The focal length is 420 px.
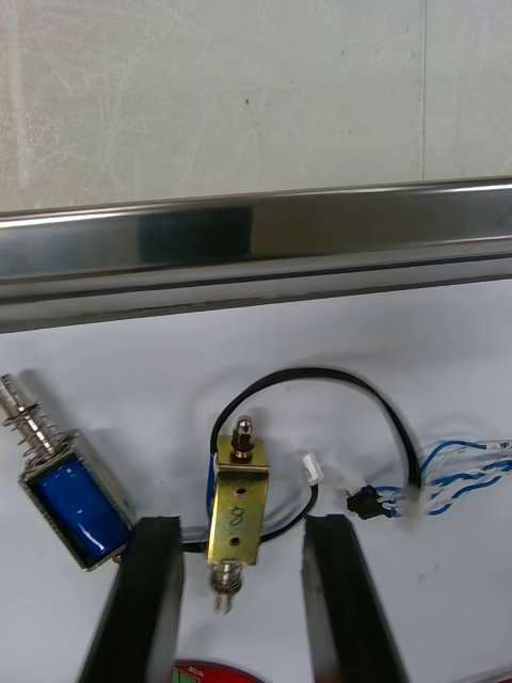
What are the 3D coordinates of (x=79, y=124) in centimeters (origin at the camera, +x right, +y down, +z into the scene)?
(-3.9, -4.8, 9.6)

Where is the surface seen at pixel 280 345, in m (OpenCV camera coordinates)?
(0.009, 0.004, 0.113)

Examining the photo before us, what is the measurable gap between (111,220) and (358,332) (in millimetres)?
71

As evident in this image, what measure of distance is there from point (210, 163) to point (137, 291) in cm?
3.6

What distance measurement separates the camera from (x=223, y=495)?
10.5 cm

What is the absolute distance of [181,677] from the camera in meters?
0.132

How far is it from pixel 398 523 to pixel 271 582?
0.144ft

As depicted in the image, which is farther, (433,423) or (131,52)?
(433,423)

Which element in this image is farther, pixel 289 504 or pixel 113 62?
pixel 289 504

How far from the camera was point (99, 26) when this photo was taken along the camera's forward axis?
0.092 meters

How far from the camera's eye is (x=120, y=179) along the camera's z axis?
0.100 metres

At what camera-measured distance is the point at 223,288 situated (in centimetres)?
10.0

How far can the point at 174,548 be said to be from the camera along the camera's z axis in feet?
0.296

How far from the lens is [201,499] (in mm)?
121

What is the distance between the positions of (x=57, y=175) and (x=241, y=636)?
146 mm

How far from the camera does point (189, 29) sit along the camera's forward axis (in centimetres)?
9.5

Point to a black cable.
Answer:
(353, 381)

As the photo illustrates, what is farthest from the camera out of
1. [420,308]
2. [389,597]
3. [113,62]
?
[389,597]
